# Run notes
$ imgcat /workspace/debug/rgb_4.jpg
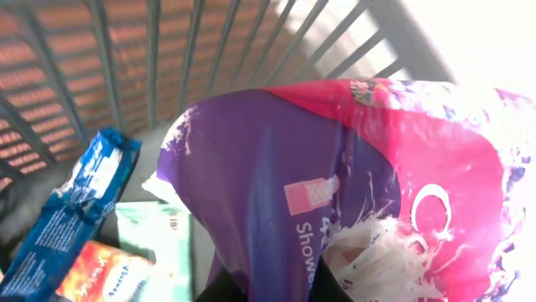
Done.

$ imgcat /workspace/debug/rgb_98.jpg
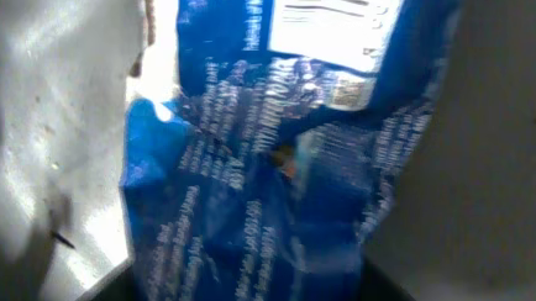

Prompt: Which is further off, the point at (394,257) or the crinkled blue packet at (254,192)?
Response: point at (394,257)

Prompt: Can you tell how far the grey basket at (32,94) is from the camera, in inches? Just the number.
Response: 3.6

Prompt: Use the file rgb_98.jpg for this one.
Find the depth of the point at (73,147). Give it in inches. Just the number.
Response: 3.7

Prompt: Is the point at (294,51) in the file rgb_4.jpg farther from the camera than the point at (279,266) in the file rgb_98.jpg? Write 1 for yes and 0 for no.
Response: 1

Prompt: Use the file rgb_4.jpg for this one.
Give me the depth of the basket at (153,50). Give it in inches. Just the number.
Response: 8.7

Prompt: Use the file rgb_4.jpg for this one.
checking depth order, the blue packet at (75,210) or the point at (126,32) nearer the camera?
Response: point at (126,32)

